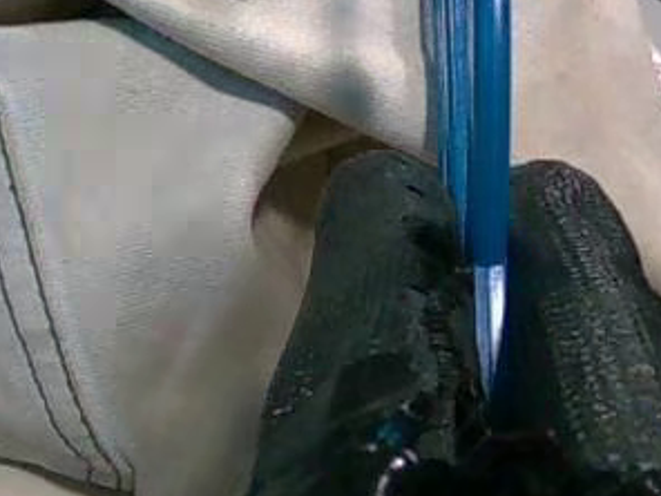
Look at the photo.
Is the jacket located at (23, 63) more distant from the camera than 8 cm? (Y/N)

Y

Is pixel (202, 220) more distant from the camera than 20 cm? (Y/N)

N

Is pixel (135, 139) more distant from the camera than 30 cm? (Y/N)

N

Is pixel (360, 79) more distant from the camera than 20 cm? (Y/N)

N

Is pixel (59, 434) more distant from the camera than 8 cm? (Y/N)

Y

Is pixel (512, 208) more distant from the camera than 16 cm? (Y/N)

N

